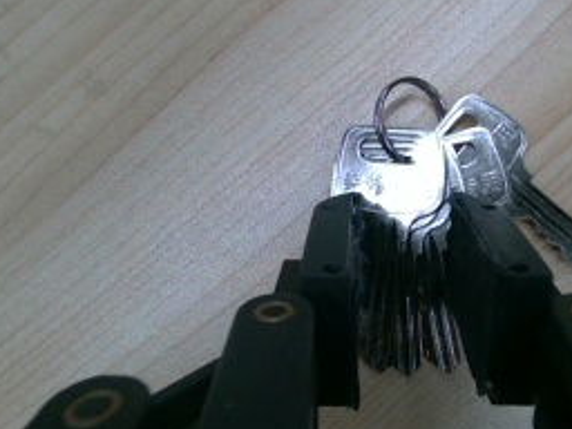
What's the camera's distance to the surface at (403, 206) (cm)?
9.3 centimetres
Which of these is closer to the viewer: the surface at (3, 215) or the surface at (414, 182)?
the surface at (414, 182)
Which of these is closer to the viewer: the surface at (86, 179) or the surface at (300, 336)?
the surface at (300, 336)
Looking at this photo, what's the depth of the surface at (27, 195) (cm)?
12.4 centimetres
Determine whether the surface at (139, 186) is located at a distance greater than 20 centimetres from the camera. Yes or no?
no
Can you estimate how far the surface at (403, 206) is from the surface at (86, 179) (cm)?
7.6 centimetres
